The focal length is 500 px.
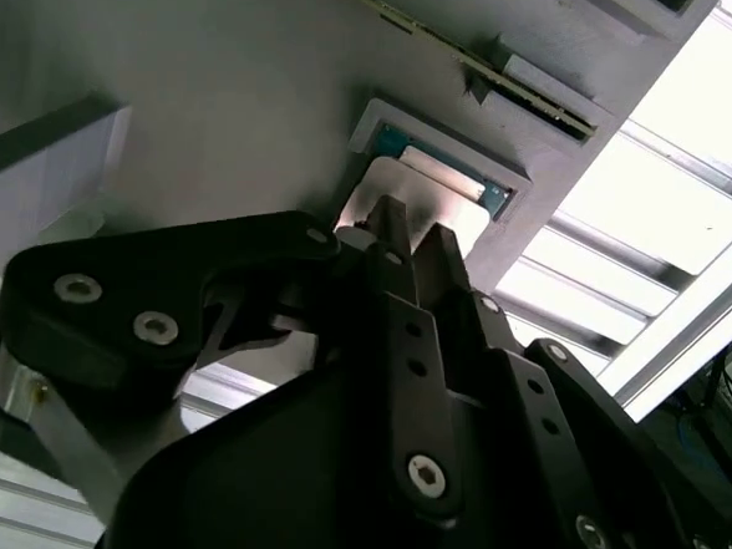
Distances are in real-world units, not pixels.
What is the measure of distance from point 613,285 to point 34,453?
191 mm

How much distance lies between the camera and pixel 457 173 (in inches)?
5.99

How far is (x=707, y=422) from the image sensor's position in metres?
0.89

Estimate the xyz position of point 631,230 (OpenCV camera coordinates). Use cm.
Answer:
(9.8, -1.6, 18.0)

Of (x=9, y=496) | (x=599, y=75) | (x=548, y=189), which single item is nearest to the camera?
(x=599, y=75)

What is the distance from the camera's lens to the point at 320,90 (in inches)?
6.02

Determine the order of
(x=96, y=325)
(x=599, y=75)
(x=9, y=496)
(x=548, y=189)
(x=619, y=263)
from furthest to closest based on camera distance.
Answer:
(x=9, y=496) → (x=619, y=263) → (x=548, y=189) → (x=599, y=75) → (x=96, y=325)

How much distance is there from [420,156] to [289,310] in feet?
0.23

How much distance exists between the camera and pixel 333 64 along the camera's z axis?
0.15 metres

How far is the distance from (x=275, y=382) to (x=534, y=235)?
0.13 meters

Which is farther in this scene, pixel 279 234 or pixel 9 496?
pixel 9 496

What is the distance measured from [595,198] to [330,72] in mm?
102

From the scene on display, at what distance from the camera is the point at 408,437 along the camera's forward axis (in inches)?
2.64

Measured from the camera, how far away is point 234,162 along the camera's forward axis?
167 mm

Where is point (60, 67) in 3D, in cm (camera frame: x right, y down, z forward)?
(-9.6, -6.5, 15.4)

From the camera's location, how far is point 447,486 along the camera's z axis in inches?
2.48

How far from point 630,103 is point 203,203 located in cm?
14.4

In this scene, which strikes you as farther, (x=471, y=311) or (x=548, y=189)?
(x=548, y=189)

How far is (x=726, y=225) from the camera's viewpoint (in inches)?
6.96

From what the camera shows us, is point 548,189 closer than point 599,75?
No

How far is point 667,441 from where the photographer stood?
4.674ft

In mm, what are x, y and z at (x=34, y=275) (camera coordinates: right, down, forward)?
(-47, 0, 70)
